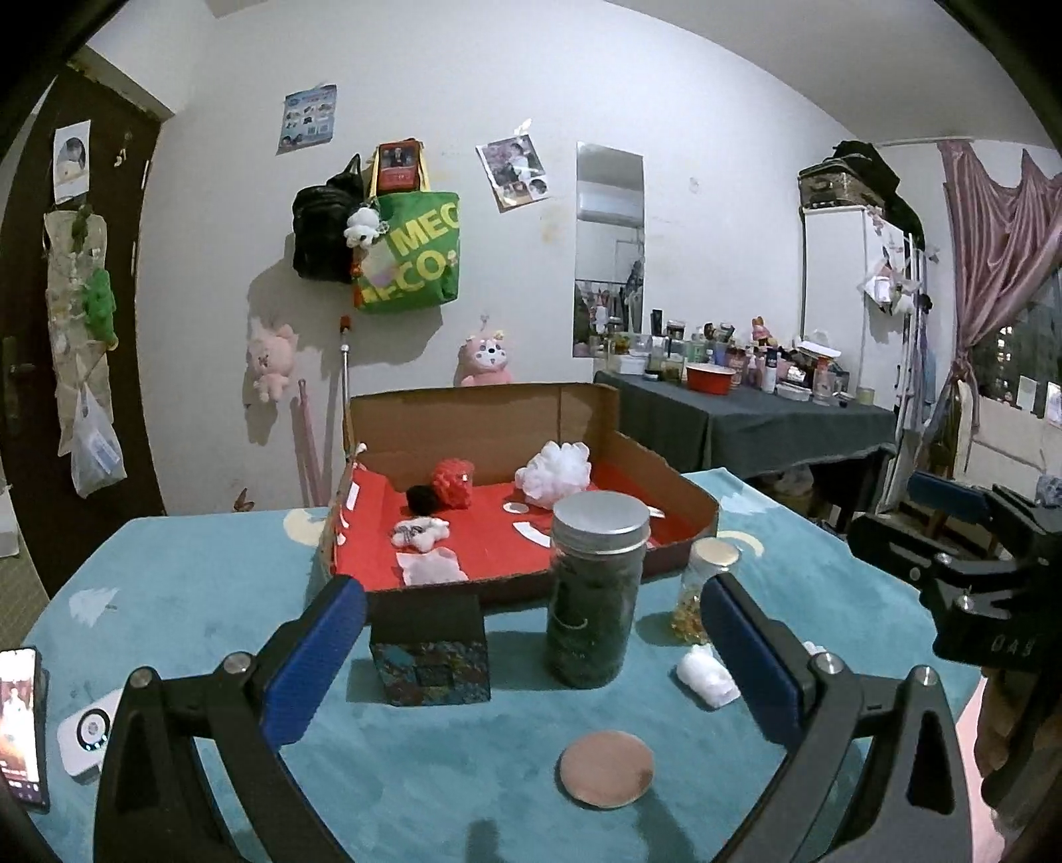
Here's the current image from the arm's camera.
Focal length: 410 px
Which side of the dark block located at <429, 636>, right or left, should a spoon go if it must sit between the dark block located at <429, 636> and the jar lid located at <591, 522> in the picture?

right

If I put my fingers on the right side of the dark block located at <429, 636>, from the camera's view, are they between the dark block located at <429, 636> and the jar lid?

yes

